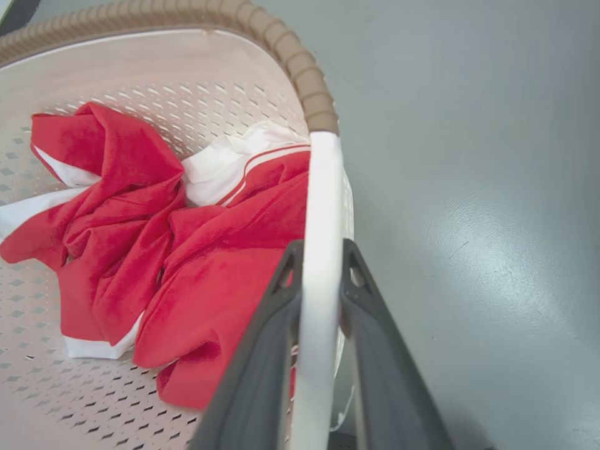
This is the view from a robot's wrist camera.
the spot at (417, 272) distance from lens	38 centimetres
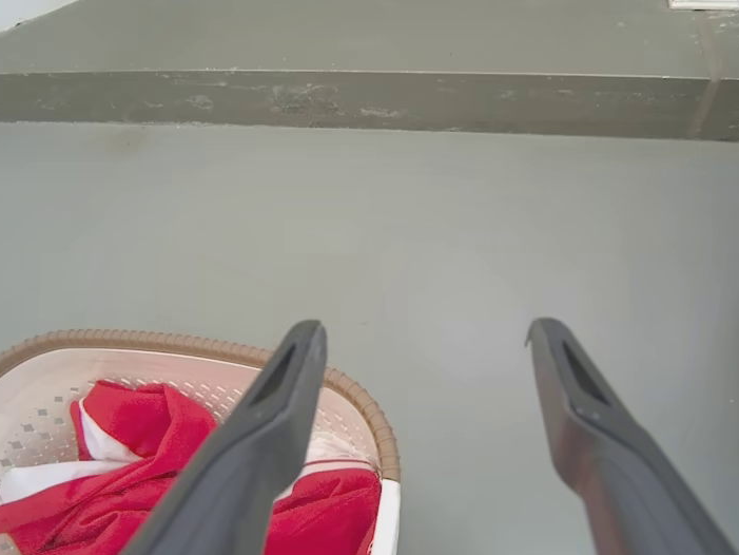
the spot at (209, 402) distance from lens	37 centimetres
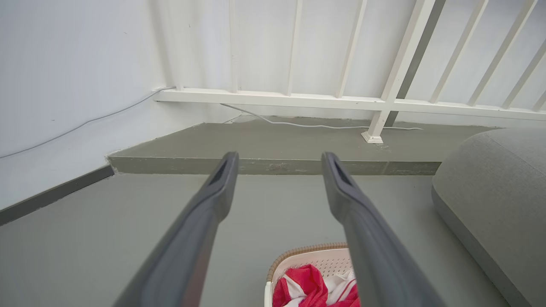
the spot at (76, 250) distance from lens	51 centimetres
